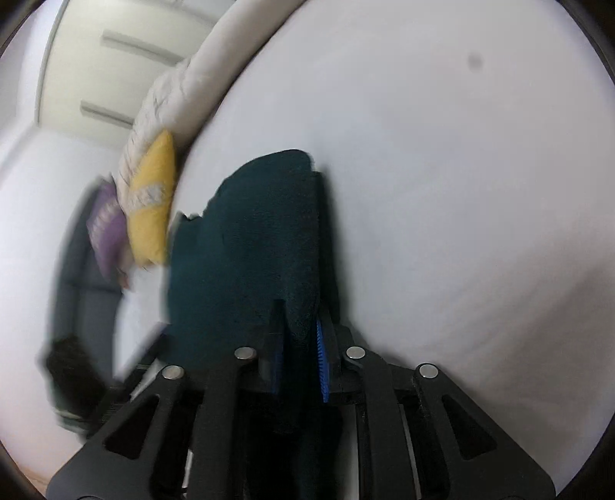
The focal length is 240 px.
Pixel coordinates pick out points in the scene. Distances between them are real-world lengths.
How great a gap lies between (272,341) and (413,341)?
0.179 feet

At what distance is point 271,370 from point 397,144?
11.4cm

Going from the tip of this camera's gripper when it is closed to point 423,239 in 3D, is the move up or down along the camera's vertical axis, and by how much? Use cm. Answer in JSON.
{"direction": "up", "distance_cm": 4.2}

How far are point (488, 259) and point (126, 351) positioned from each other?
137.1 centimetres

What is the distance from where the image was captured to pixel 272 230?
138 mm

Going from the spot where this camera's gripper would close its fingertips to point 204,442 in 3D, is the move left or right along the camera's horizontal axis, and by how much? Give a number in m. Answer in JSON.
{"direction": "left", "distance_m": 0.025}

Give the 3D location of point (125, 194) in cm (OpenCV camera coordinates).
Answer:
(-88.7, -28.0, 90.8)

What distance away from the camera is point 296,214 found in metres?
0.132

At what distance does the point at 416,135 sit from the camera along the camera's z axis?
0.323 ft

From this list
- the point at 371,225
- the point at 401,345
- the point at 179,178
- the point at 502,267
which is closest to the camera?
the point at 502,267

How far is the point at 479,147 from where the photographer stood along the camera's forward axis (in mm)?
73

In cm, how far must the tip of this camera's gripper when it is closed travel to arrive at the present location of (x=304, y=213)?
5.8

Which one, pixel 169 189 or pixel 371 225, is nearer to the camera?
pixel 371 225

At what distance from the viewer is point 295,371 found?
93 mm

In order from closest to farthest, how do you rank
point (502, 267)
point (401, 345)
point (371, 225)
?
point (502, 267), point (401, 345), point (371, 225)

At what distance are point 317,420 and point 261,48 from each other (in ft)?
1.931

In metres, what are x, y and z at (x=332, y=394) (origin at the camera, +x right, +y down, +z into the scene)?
(0.008, 0.045, 0.066)

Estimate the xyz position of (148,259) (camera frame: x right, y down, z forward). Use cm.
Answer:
(-43.7, 2.2, 56.3)

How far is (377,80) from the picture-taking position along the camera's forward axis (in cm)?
12.2

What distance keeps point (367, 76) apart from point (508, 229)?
0.439 ft

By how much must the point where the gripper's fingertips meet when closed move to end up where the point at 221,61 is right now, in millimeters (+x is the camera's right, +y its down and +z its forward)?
(-181, -440, 237)

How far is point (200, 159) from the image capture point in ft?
1.361

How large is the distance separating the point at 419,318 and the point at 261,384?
0.203 ft

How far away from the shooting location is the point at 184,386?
0.201 feet

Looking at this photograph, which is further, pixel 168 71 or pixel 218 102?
pixel 168 71

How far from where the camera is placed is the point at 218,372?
0.069 metres

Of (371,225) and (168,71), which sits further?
(168,71)
